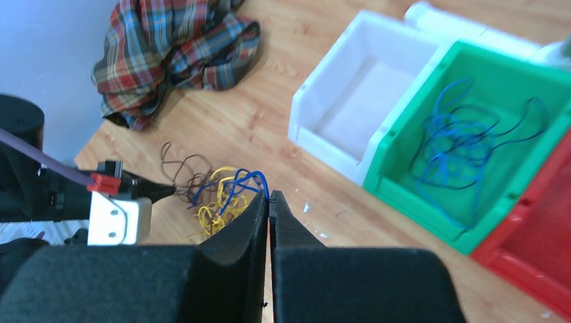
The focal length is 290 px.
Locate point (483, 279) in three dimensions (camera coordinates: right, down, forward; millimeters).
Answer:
(201, 120, 288)

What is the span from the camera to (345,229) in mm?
354

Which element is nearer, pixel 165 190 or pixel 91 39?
pixel 165 190

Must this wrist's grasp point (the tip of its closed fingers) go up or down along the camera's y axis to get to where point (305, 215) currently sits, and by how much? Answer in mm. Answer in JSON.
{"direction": "down", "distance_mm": 54}

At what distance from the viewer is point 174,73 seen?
51.4 centimetres

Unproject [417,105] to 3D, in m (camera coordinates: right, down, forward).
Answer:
(0.136, -0.054, 0.292)

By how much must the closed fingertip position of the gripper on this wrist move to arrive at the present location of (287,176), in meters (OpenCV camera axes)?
(0.012, 0.004, 0.259)

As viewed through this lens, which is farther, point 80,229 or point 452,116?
point 80,229

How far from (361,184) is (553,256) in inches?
7.33

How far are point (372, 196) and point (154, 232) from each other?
13.39 inches

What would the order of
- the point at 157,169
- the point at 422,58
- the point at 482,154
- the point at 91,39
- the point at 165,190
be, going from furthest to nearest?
the point at 91,39, the point at 157,169, the point at 165,190, the point at 422,58, the point at 482,154

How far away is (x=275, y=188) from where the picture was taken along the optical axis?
1.342ft

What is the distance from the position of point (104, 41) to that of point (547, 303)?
0.759 m

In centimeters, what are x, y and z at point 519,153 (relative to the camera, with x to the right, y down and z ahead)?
(24.6, -0.6, 29.7)

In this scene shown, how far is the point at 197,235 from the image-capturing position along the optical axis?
16.93 inches

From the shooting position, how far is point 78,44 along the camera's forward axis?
1.799 feet

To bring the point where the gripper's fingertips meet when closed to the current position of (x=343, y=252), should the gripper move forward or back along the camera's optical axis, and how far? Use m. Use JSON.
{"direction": "back", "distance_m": 0.115}

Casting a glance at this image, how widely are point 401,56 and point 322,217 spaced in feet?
0.753

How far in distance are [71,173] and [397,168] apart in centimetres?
33.1

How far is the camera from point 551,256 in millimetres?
271

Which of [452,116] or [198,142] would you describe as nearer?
[452,116]

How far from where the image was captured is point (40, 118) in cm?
25.4

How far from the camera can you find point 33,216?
0.922ft

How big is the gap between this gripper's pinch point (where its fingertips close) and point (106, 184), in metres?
0.176

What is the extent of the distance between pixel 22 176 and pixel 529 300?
0.479 metres

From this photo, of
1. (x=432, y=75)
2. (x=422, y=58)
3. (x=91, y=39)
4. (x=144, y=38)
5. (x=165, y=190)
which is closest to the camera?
(x=432, y=75)

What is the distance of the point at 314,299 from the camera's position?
0.100 ft
